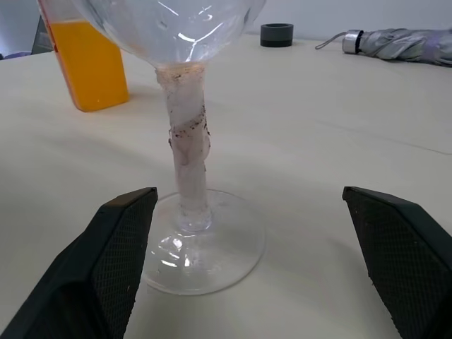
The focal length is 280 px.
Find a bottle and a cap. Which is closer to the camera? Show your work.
Bottle: pixel (90, 59), depth ≈ 27.6 cm
Cap: pixel (275, 34), depth ≈ 53.5 cm
Compare the depths: 27.6 < 53.5
Closer to the camera: bottle
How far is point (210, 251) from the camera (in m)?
0.13
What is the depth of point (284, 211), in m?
0.15
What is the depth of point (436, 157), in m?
0.20
